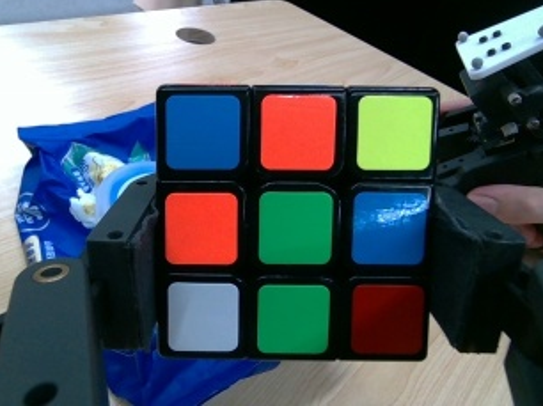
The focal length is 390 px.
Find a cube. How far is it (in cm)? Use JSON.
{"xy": [295, 220], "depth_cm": 8.6}
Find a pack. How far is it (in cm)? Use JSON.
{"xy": [59, 194], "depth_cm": 22.0}
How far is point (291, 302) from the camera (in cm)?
8.8
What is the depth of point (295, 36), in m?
0.547
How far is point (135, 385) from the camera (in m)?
0.157
